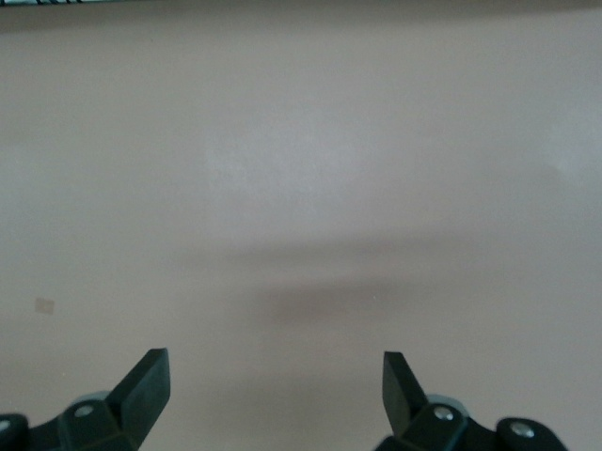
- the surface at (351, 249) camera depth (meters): 0.573
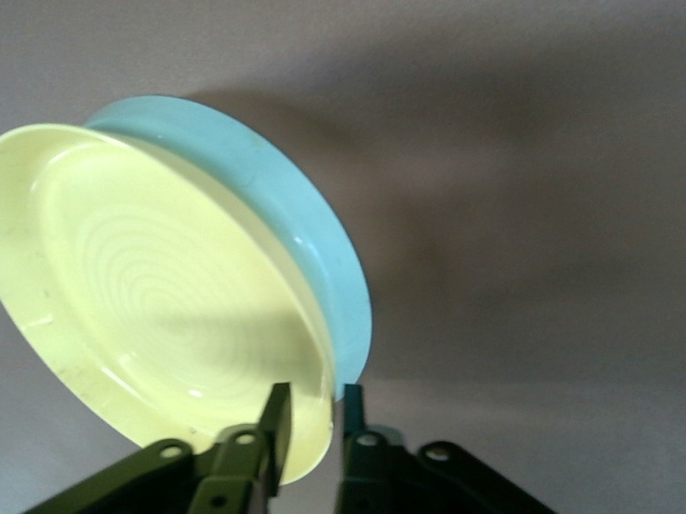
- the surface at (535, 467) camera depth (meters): 0.182
